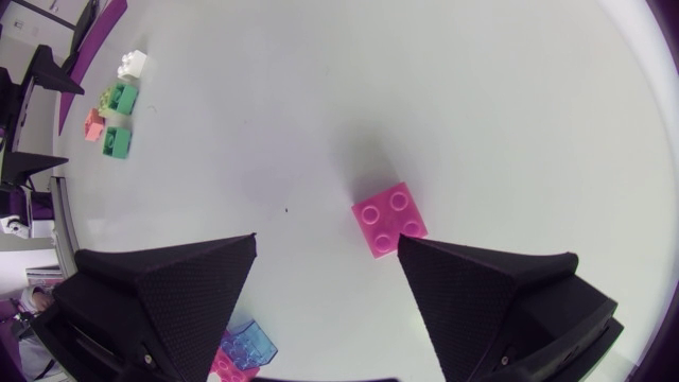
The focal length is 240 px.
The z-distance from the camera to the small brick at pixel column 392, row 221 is 12.3 cm.
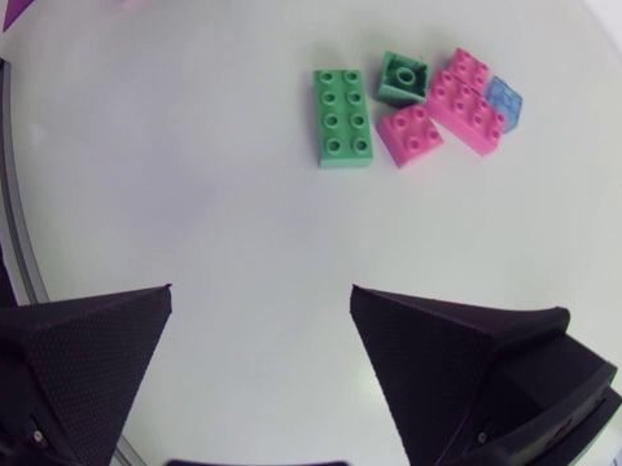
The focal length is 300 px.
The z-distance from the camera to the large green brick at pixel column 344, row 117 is 16.8 cm.
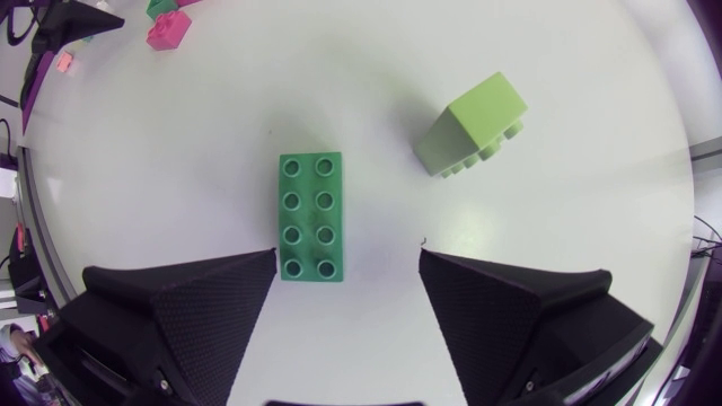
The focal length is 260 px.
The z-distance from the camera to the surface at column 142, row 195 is 14.6 cm.
